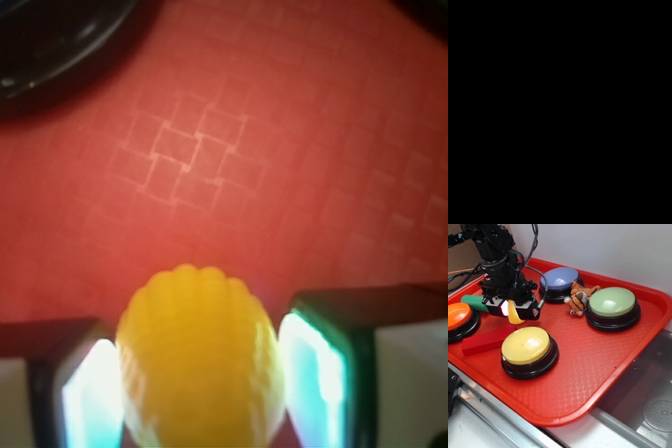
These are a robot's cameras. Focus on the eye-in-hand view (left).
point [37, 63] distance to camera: 6.0 cm
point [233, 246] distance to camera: 7.2 cm
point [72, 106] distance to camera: 7.1 cm
